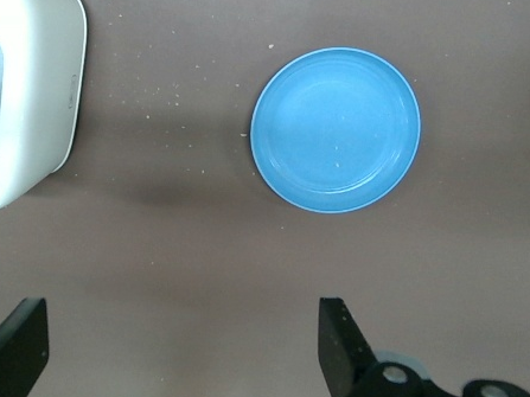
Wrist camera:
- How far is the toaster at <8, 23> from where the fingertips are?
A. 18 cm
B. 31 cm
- B.
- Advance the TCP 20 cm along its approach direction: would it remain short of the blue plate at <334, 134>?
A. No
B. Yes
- B.
